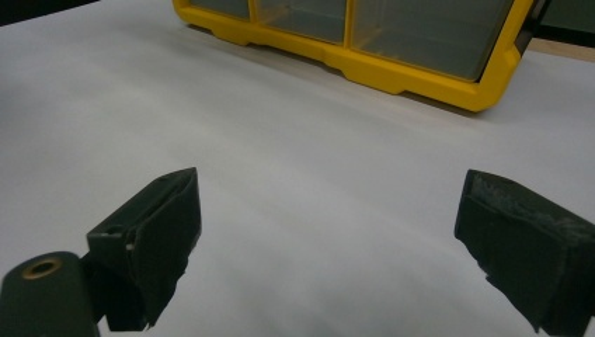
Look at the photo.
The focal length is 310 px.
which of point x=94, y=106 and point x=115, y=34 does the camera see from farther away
point x=115, y=34
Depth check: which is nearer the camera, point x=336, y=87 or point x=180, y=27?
point x=336, y=87
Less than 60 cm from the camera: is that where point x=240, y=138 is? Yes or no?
yes
